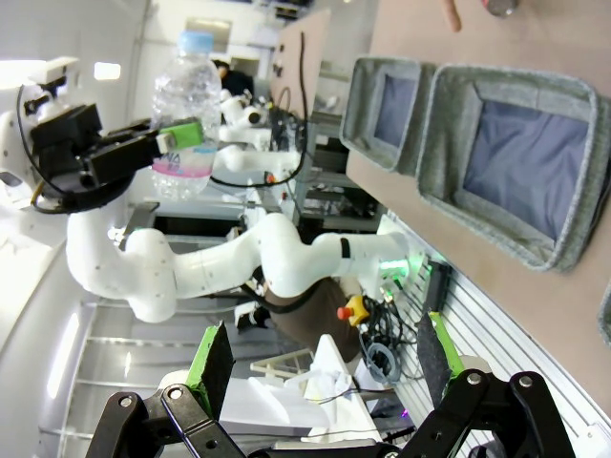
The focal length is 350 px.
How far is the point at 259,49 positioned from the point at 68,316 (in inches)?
196.26

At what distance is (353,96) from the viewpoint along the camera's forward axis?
0.81m

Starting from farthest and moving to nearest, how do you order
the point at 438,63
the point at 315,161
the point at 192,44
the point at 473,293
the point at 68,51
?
the point at 68,51, the point at 315,161, the point at 473,293, the point at 438,63, the point at 192,44

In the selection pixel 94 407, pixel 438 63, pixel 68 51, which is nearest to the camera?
pixel 438 63

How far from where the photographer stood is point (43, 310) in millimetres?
2406

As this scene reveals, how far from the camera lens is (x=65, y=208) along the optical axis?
30.8 centimetres

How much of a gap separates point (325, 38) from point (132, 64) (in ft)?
14.29

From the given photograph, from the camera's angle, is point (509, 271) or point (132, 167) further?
point (509, 271)

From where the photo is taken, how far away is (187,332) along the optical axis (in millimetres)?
3848

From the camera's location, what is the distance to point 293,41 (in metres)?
2.07

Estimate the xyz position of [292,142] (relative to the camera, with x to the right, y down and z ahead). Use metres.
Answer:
(-0.063, -0.563, 2.016)

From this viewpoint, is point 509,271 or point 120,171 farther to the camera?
point 509,271

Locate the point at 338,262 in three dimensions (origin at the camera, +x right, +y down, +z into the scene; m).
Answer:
(0.087, 0.061, 0.864)

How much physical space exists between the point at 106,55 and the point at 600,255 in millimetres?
4595

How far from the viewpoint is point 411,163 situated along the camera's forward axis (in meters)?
0.62

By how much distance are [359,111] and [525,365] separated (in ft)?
2.27

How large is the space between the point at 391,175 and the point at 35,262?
268.5cm

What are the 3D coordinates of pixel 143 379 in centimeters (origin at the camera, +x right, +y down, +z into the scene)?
(-162.6, 143.9, 312.1)

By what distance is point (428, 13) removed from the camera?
1.987 feet

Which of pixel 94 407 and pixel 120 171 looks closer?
pixel 120 171

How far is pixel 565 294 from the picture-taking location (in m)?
0.35

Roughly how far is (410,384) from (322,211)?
144.8 cm

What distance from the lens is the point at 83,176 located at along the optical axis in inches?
11.80
